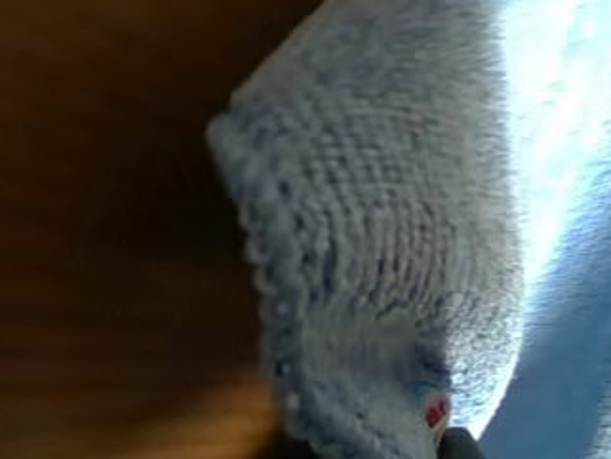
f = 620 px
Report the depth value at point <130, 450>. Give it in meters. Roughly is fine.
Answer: 0.09 meters.
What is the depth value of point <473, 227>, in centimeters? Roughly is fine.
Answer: 10 centimeters.
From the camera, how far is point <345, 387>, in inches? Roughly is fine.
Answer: 3 inches.
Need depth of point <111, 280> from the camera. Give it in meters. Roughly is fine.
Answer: 0.08 meters.
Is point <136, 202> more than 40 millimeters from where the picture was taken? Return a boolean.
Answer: True
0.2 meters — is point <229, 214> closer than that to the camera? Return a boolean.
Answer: True
